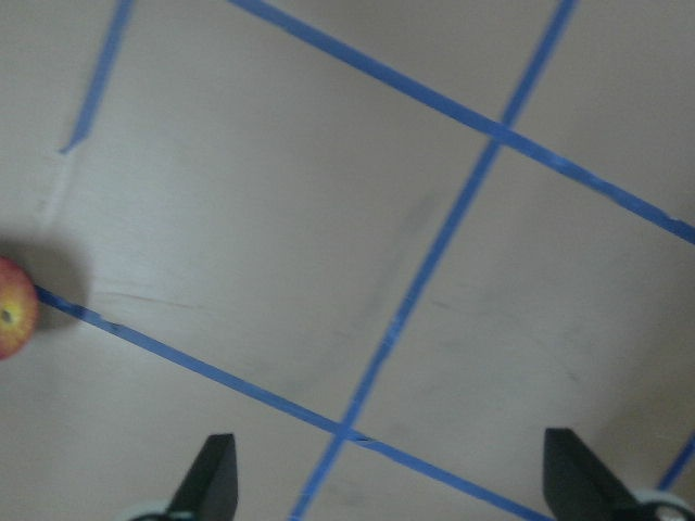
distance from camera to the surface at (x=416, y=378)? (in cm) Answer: It's 35.9 cm away.
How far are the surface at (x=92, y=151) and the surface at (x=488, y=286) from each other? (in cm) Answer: Around 27.6 cm, point to point.
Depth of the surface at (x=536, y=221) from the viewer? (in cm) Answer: Its depth is about 33.2 cm.
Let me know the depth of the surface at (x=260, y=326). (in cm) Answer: It's 35.3 cm away.
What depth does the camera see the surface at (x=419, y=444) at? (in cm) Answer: 37.1 cm, roughly.
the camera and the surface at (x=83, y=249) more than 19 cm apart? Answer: Yes.
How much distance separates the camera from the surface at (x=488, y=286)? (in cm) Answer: It's about 34.3 cm away.
